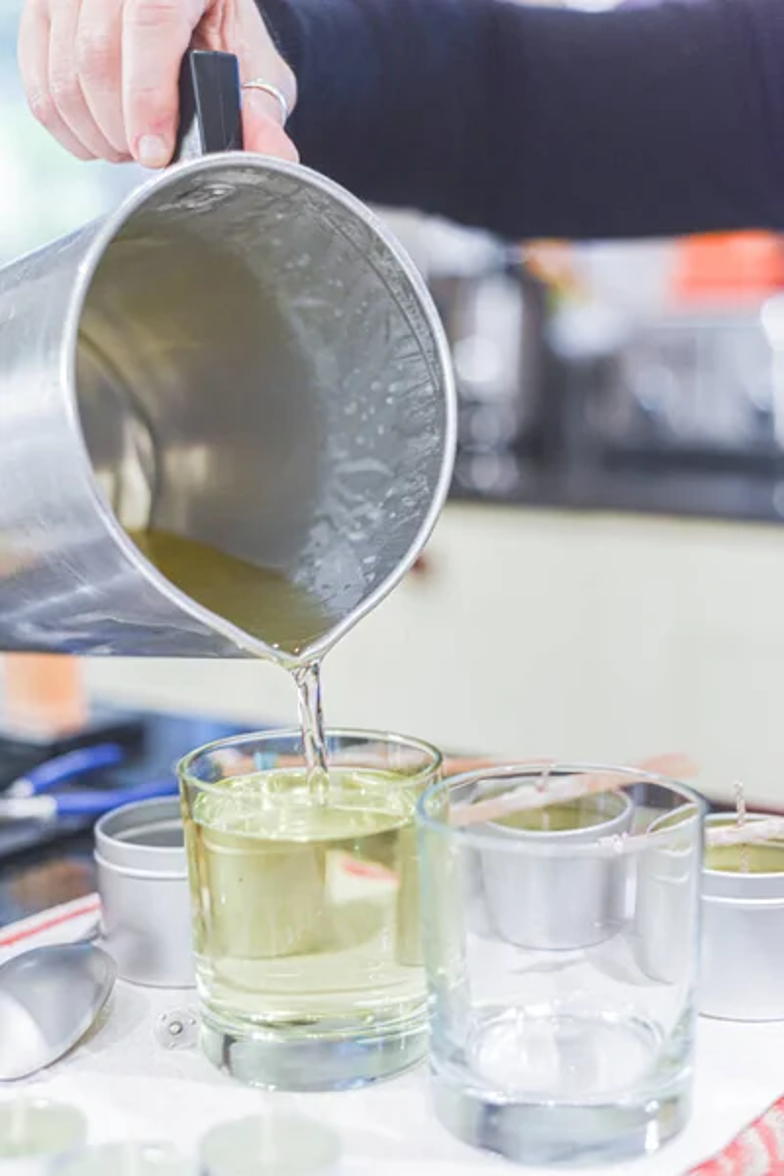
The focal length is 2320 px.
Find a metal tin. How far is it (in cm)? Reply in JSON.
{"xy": [146, 892], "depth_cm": 71.2}
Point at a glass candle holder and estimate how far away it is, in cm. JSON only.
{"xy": [559, 957], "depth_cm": 64.3}
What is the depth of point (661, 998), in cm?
62.3
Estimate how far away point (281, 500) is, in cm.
76.2
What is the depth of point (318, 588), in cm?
71.2
